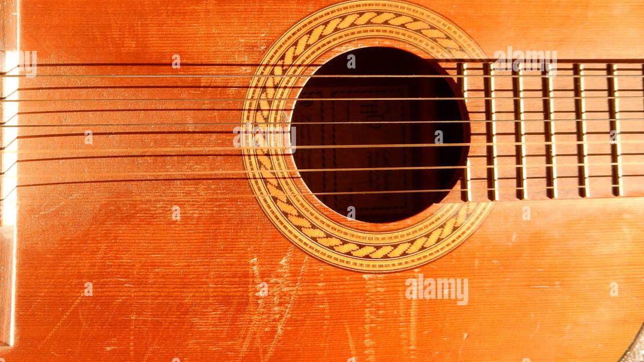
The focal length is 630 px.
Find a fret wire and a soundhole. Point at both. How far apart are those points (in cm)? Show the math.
Fret wire: pixel (467, 160), depth: about 26.3 cm
Soundhole: pixel (378, 127), depth: about 32.6 cm
Gap across the image: about 3.1 cm
Depth gap = 32.6 - 26.3 = 6.3 cm
Distance = sqrt(gap across the image^2 + depth gap^2) = sqrt(3.1^2 + 6.3^2) = 7.0 cm
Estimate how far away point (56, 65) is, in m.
0.254
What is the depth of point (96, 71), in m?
0.256
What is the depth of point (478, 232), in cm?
26.6
